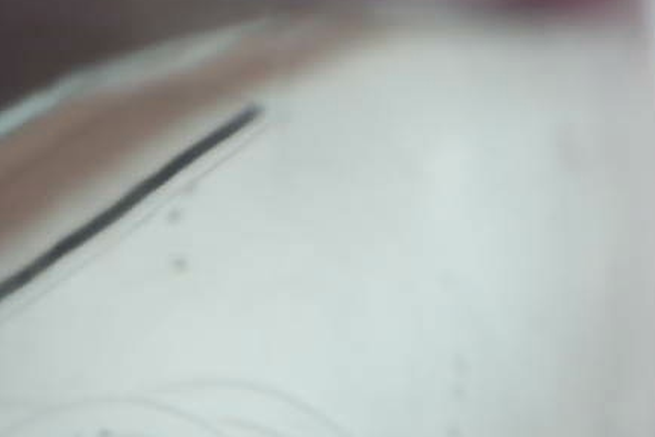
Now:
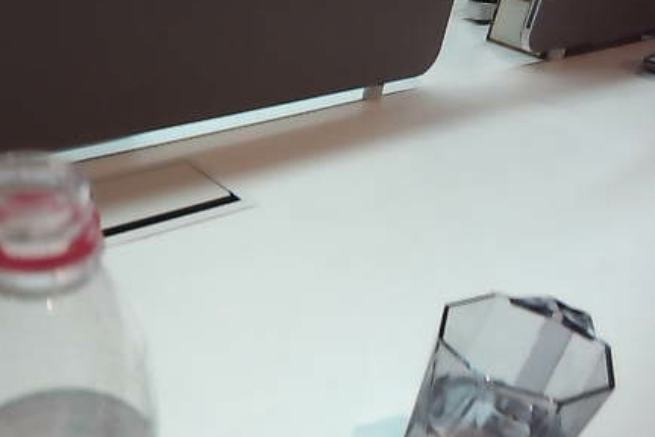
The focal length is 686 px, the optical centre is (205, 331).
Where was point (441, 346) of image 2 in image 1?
out of view
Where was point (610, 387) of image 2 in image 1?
out of view
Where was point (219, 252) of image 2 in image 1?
[259, 204]
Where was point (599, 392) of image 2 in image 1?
out of view
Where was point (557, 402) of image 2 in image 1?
out of view
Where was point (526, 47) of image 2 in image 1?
out of view
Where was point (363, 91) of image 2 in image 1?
out of view
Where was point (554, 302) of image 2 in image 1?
out of view
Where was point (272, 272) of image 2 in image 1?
[349, 214]
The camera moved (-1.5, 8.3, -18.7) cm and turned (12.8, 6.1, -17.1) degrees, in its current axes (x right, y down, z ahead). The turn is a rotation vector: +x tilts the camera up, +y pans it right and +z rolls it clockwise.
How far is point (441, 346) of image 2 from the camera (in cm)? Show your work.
In image 1: out of view, so can't triangulate
Estimated depth ≈ 31.5 cm
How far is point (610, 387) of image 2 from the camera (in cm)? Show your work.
In image 1: out of view, so can't triangulate
Estimated depth ≈ 29.6 cm
